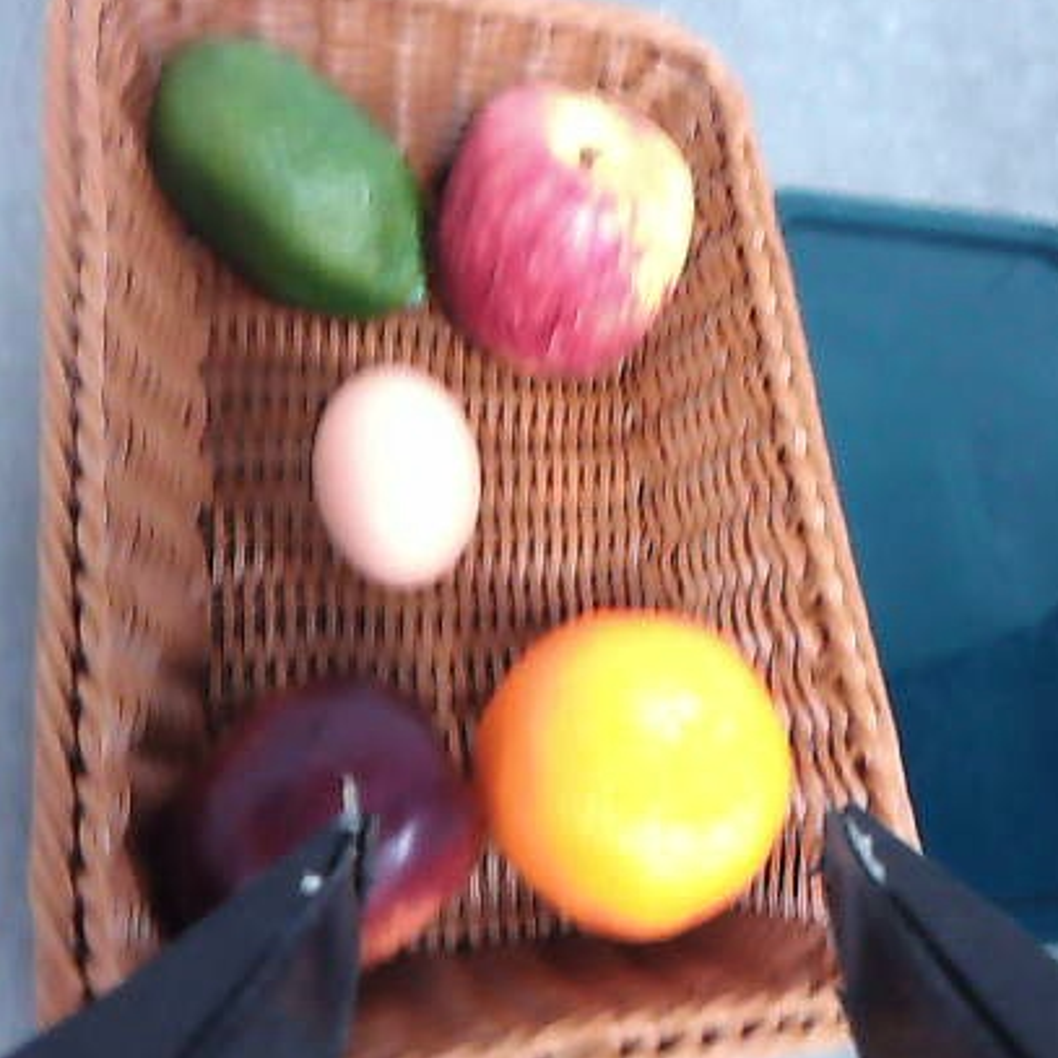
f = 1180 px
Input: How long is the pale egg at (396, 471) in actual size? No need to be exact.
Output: approximately 2 inches
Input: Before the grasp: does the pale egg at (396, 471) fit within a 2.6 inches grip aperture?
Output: yep
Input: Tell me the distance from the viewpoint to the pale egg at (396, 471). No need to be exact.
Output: approximately 12 inches
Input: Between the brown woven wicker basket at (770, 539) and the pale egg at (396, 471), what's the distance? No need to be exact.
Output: approximately 4 inches
